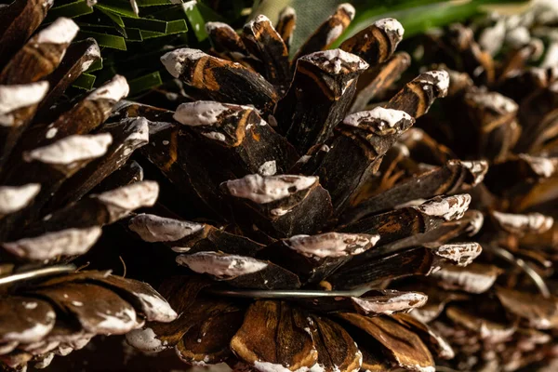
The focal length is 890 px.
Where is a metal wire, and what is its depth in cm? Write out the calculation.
Position in the image: (285, 293)
Endpoints: (207, 291), (369, 289)
Span in the image = √((369 − 207)² + (291 − 289)²) = 162 px
Physical span ≈ 2.4 cm
Depth = focal length × physical span / span in the image = 890 × 2.4 / 162 = 13.2 cm
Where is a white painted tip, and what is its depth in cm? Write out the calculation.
Position in the image: (331, 244)
Endpoints: (286, 245), (378, 239)
Span in the image = √((378 − 286)² + (245 − 239)²) = 92 px
Physical span ≈ 1.3 cm
Depth = focal length × physical span / span in the image = 890 × 1.3 / 92 = 12.6 cm
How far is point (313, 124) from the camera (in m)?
0.13
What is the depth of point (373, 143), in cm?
12.8
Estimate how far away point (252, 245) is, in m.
0.13
